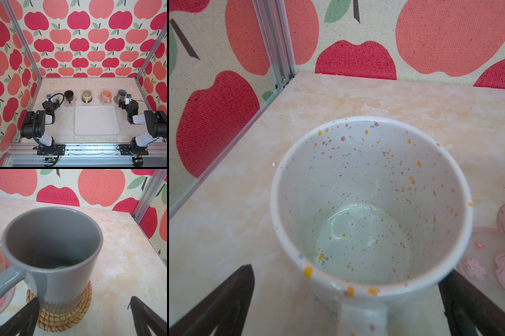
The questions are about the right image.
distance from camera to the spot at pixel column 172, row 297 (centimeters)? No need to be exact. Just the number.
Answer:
16
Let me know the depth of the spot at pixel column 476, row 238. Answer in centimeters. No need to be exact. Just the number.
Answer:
17
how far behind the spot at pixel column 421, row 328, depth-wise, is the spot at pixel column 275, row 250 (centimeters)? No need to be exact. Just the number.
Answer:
4
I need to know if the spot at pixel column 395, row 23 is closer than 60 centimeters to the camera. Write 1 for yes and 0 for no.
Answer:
1
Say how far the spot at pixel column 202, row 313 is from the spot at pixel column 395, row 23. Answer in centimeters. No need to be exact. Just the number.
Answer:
43
